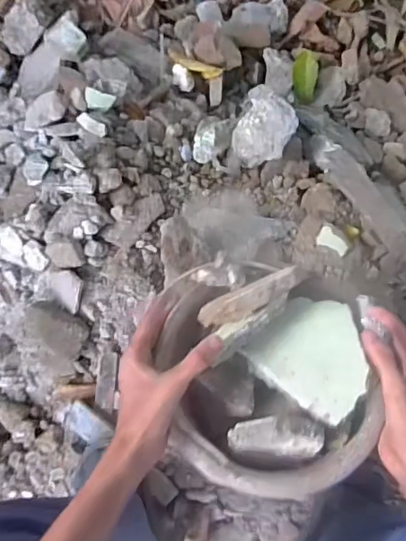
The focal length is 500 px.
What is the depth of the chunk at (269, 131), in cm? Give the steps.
Edges: (279, 96), (249, 168)
Physical size ≈ 13.4 cm
Size in the image = √((279 − 249)² + (168 − 96)²) = 78 px
Depth = focal length × physical size / size in the image = 500 × 13.4 / 78 = 85.9 cm
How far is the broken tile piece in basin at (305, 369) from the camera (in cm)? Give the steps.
Edges: (272, 319), (366, 393)
Physical size ≈ 12.0 cm
Size in the image = √((366 − 272)² + (393 − 319)²) = 120 px
Depth = focal length × physical size / size in the image = 500 × 12.0 / 120 = 50.0 cm
